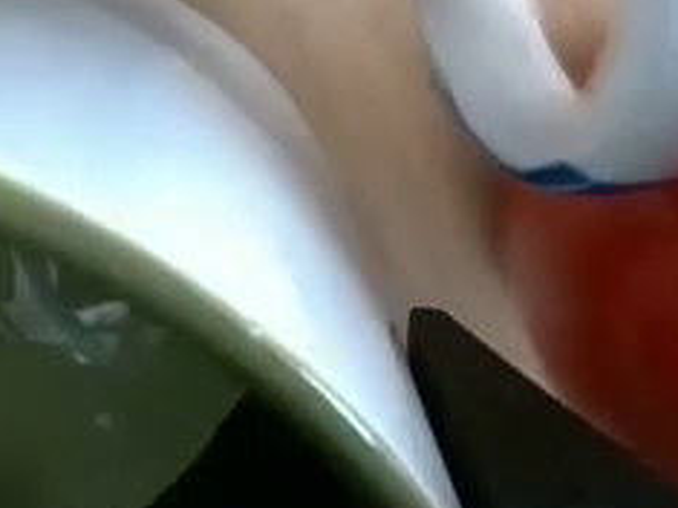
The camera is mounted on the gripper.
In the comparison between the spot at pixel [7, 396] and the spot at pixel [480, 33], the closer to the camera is the spot at pixel [480, 33].
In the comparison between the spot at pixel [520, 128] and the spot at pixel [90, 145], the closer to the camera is the spot at pixel [90, 145].
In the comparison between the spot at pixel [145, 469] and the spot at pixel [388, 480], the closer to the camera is the spot at pixel [388, 480].
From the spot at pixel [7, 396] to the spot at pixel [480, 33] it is nine centimetres.
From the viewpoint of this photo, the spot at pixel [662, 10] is seven centimetres away.
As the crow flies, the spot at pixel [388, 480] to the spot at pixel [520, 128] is four centimetres.
